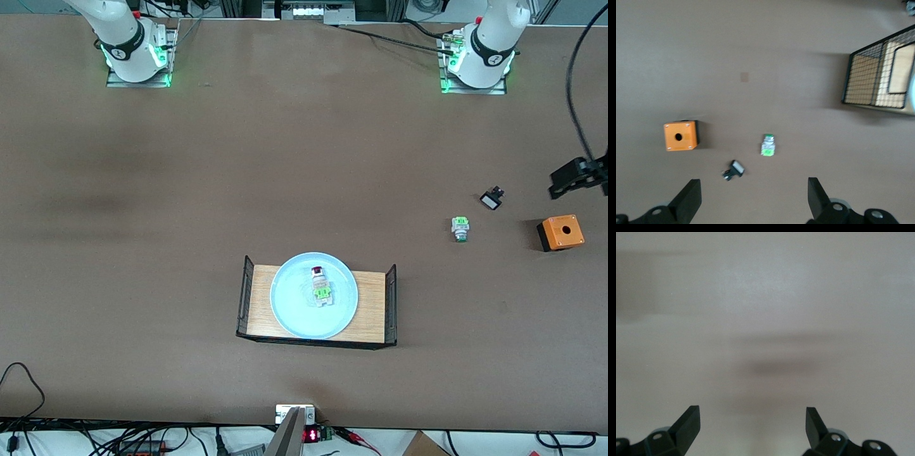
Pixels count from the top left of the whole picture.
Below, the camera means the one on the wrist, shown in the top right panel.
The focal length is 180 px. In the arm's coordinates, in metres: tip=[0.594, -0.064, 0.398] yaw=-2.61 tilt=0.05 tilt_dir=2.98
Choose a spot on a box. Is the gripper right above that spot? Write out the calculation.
Box: pixel (680, 136)
Where the gripper would land: (759, 118)
Gap right in the picture ≈ -0.219 m
Gap up in the picture ≈ -0.036 m
Picture right, in the arm's axes = (cos(yaw), sin(yaw)) = (cos(-2.61), sin(-2.61)) = (-0.862, -0.507)
Picture up, in the arm's axes = (-sin(yaw), cos(yaw)) = (0.507, -0.862)
Move = gap right × picture right + gap up × picture up = -0.219 × (-0.862, -0.507) + (-0.036) × (0.507, -0.862) = (0.171, 0.142) m
New position = tip + move = (0.594, -0.064) + (0.171, 0.142) = (0.765, 0.078) m
Length of the move = √(0.171² + 0.142²) = 0.222 m
Lined up (within 0.02 m)? 0.222 ≥ 0.02, so no
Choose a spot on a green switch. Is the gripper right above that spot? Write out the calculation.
Green switch: pixel (768, 145)
Where the gripper would land: (759, 118)
Gap right in the picture ≈ 0.026 m
Gap up in the picture ≈ -0.079 m
Picture right, in the arm's axes = (cos(yaw), sin(yaw)) = (cos(-2.61), sin(-2.61)) = (-0.862, -0.507)
Picture up, in the arm's axes = (-sin(yaw), cos(yaw)) = (0.507, -0.862)
Move = gap right × picture right + gap up × picture up = 0.026 × (-0.862, -0.507) + (-0.079) × (0.507, -0.862) = (-0.062, 0.055) m
New position = tip + move = (0.594, -0.064) + (-0.062, 0.055) = (0.532, -0.009) m
Length of the move = √((-0.062)² + 0.055²) = 0.083 m
Lined up (within 0.02 m)? 0.083 ≥ 0.02, so no
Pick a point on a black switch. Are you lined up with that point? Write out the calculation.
Black switch: pixel (733, 169)
Where the gripper would land: (759, 118)
Gap right in the picture ≈ -0.081 m
Gap up in the picture ≈ -0.150 m
Picture right, in the arm's axes = (cos(yaw), sin(yaw)) = (cos(-2.61), sin(-2.61)) = (-0.862, -0.507)
Picture up, in the arm's axes = (-sin(yaw), cos(yaw)) = (0.507, -0.862)
Move = gap right × picture right + gap up × picture up = -0.081 × (-0.862, -0.507) + (-0.150) × (0.507, -0.862) = (-0.006, 0.170) m
New position = tip + move = (0.594, -0.064) + (-0.006, 0.170) = (0.588, 0.106) m
Length of the move = √((-0.006)² + 0.170²) = 0.170 m
Lined up (within 0.02 m)? 0.170 ≥ 0.02, so no
